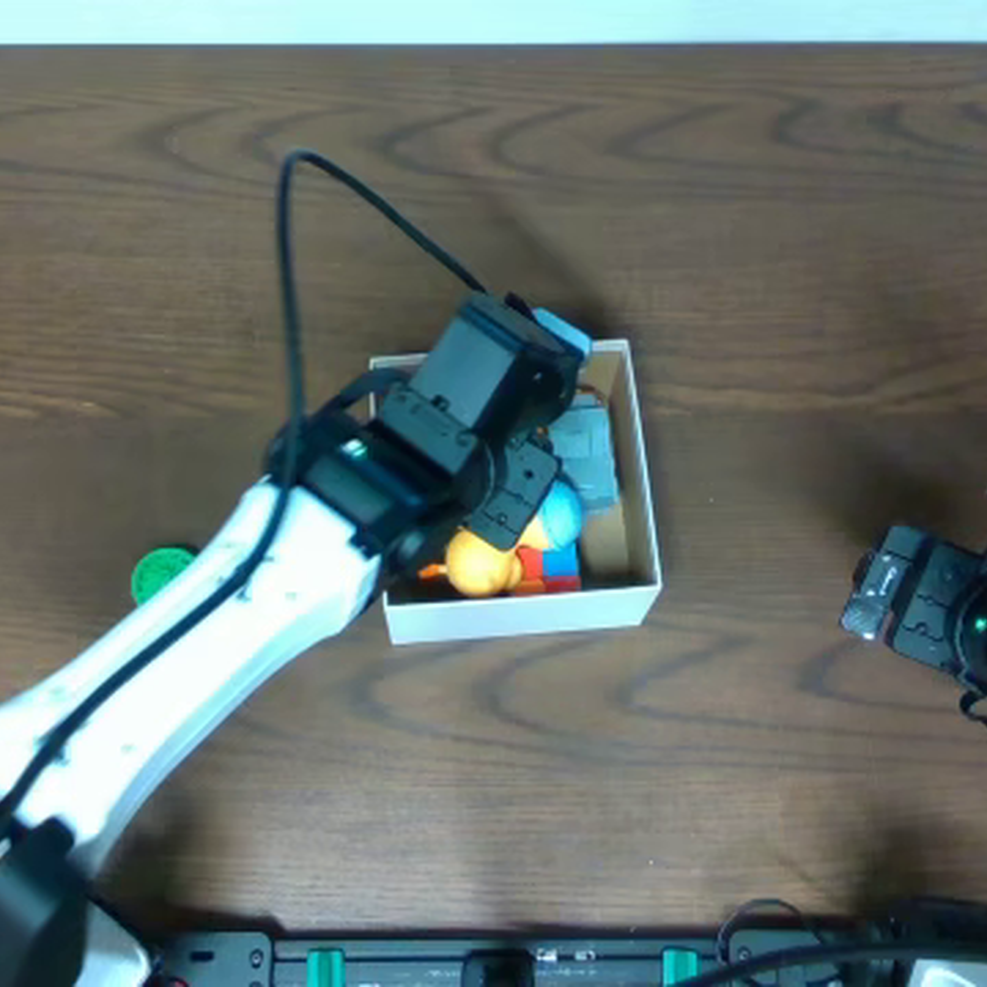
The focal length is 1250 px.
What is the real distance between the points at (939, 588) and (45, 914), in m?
0.495
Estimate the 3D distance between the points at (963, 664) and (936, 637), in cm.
2.0
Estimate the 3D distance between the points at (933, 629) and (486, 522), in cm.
25.0
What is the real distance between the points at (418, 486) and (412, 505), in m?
0.012
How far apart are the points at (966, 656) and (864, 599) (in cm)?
6.6
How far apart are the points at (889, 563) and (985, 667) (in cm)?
8.5
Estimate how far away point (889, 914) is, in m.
0.722
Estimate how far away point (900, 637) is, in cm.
68.0
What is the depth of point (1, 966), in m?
0.400
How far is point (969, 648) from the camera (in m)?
0.651
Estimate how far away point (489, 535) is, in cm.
71.7
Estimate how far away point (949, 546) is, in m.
0.675
